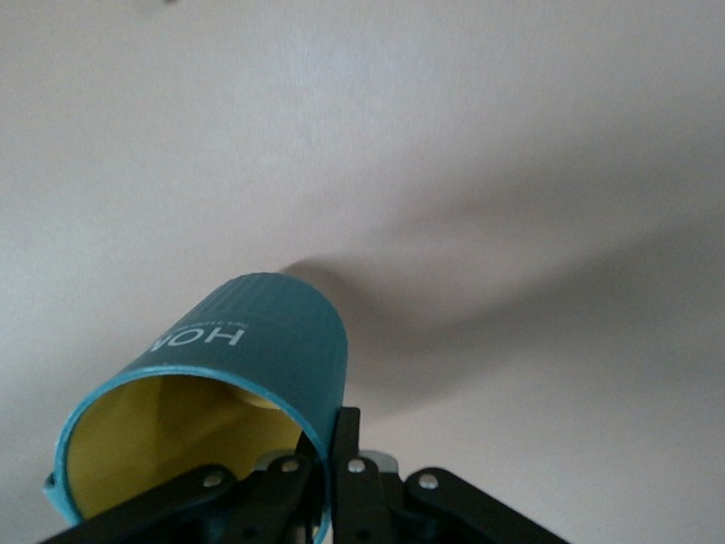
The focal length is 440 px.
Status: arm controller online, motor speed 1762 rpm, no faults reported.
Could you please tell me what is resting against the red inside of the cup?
The inside is actually yellow, not red.

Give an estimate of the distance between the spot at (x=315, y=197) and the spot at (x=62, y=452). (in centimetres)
Roughly 15.5 cm.

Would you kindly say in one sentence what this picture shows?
It shows a black gripper pinching the edge of a blue cup with a yellow inside, against a plain pale surface.

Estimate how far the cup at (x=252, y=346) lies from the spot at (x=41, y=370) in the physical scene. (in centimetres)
Roughly 26.5 cm.

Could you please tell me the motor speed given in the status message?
The motor speed is reported as 1762 rpm.

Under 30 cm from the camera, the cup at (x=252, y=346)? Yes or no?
Yes.

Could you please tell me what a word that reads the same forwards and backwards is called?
A palindrome.

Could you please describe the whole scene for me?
A black robotic gripper at the bottom of the view is holding the rim of a blue cup with a yellow interior. The cup is tipped so its open end faces the camera, and pale lettering is visible on its side. Behind it is a plain, light grey surface with soft shadows stretching to the right.

